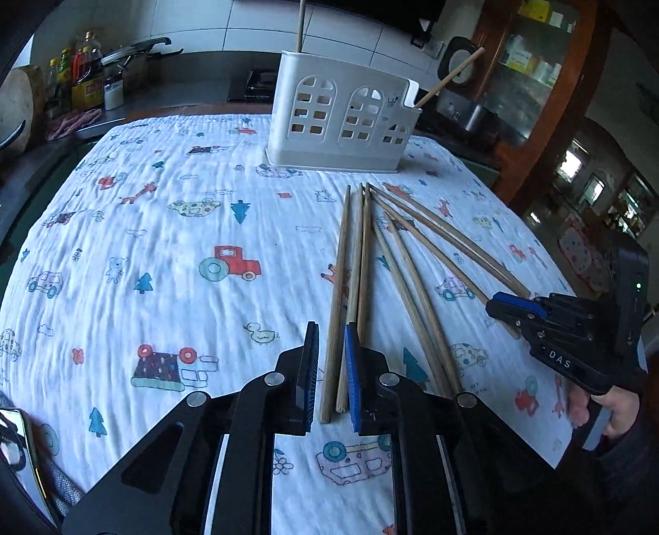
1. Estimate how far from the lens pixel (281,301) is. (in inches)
Around 6.6 inches.
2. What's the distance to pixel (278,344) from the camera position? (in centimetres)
Pixel (278,344) sits about 14.8 centimetres away.
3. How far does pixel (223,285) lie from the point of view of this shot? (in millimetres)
It's about 164 millimetres away.
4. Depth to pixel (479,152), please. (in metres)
0.860 metres.
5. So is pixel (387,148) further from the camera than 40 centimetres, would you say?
no
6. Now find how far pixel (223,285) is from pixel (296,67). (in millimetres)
I'd say 222 millimetres.
